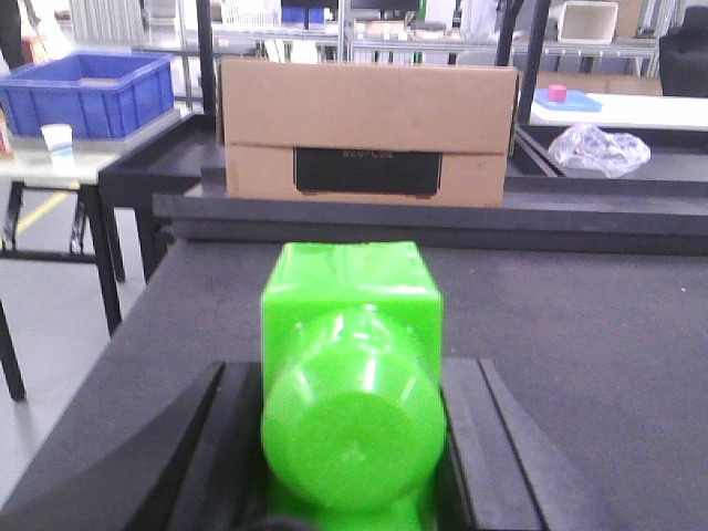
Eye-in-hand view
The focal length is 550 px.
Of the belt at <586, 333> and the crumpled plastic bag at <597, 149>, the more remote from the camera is the crumpled plastic bag.
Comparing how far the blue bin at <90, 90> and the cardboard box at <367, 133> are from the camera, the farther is the blue bin.
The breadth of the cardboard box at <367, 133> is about 9 inches.
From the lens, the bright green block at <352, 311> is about 4 inches away.
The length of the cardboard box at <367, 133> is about 18 inches.
